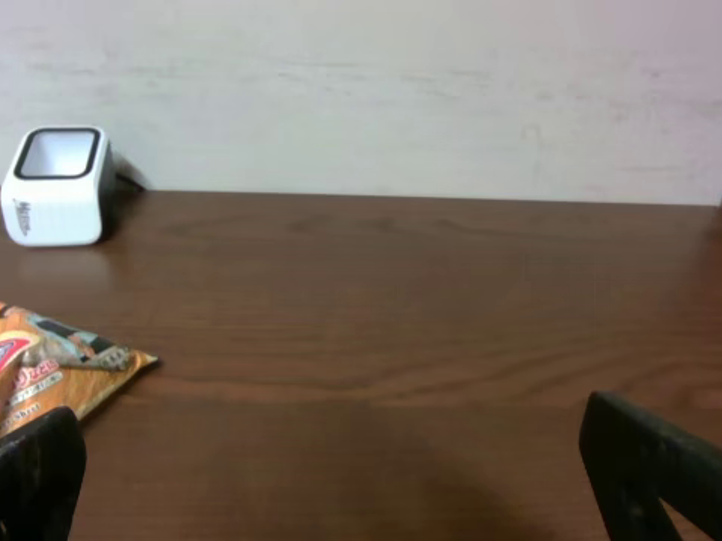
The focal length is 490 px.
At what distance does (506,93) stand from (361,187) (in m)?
0.190

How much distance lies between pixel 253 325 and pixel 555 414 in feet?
0.723

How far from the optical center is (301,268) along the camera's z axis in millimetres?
452

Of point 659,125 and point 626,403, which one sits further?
point 659,125

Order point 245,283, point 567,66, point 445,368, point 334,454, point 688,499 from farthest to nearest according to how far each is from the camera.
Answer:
point 567,66 > point 245,283 > point 445,368 > point 334,454 > point 688,499

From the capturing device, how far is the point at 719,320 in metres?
0.428

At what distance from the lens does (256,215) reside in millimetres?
538

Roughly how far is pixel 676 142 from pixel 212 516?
0.628 meters

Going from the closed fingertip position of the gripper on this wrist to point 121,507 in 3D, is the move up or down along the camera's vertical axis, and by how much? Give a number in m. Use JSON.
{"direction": "down", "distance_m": 0.088}

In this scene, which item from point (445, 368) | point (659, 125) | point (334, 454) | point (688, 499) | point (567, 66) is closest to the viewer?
point (688, 499)

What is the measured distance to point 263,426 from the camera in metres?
0.294

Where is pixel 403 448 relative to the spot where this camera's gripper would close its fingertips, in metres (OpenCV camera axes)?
(0.032, 0.070, 0.194)

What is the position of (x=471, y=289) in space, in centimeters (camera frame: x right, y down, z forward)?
(9.7, 1.7, 44.3)

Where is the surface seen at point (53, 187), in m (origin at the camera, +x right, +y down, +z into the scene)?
(-0.283, -0.077, 0.425)

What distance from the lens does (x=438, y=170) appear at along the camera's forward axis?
59.1 centimetres

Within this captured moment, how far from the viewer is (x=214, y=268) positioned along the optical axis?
441mm

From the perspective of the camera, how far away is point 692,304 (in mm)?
448

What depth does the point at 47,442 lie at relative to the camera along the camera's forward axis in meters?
0.078

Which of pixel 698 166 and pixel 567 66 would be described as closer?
pixel 567 66

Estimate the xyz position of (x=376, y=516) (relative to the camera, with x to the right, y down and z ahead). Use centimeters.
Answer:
(0.8, 12.6, 25.2)

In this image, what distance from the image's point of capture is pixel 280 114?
21.38 inches

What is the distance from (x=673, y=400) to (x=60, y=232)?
518mm

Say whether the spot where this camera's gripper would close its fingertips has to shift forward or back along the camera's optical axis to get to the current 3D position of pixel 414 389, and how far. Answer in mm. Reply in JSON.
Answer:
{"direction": "forward", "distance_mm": 236}

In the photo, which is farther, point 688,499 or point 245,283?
point 245,283

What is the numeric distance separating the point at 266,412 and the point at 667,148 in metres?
0.561

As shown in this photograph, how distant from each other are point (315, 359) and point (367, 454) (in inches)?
3.35

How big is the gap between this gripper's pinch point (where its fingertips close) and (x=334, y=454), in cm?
20.0
